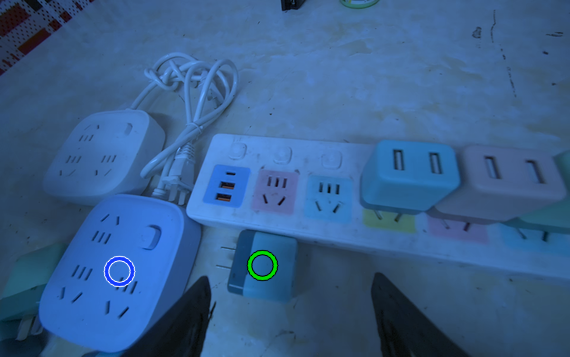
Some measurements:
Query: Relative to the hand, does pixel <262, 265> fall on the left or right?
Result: left
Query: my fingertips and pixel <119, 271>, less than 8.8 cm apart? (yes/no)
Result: no
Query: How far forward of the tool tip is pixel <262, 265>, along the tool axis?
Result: About 3.6 cm along the axis.
